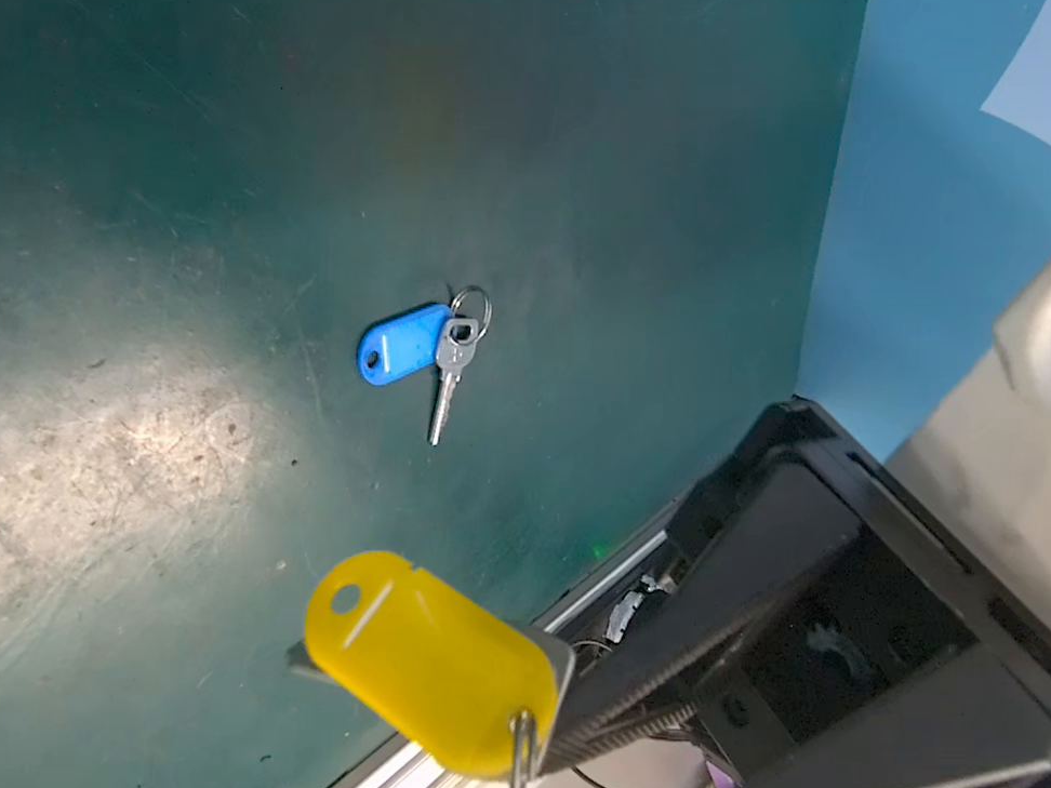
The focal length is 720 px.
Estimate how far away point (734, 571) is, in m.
0.146
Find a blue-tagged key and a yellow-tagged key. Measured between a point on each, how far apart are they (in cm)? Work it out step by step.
Blue-tagged key: pixel (401, 341), depth ≈ 28.0 cm
Yellow-tagged key: pixel (430, 659), depth ≈ 11.7 cm
Offset in the image plane ≈ 7.5 cm
Depth offset = 28.0 - 11.7 = 16.3 cm
Total distance = √(offset in the image plane² + depth offset²) = √(7.5² + 16.3²) = 17.9 cm
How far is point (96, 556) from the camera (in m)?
0.219
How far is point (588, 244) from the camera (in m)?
0.355
